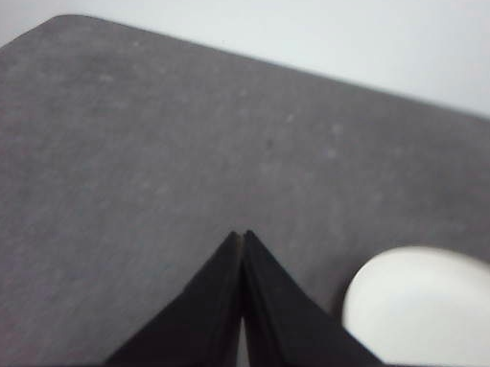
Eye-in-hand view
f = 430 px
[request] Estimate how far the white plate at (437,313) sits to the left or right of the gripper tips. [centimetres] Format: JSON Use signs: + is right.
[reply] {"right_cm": 14.8}
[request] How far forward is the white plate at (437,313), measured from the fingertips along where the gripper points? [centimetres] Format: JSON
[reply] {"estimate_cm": 16.2}
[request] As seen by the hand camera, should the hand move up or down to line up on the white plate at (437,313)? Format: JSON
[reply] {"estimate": "down"}
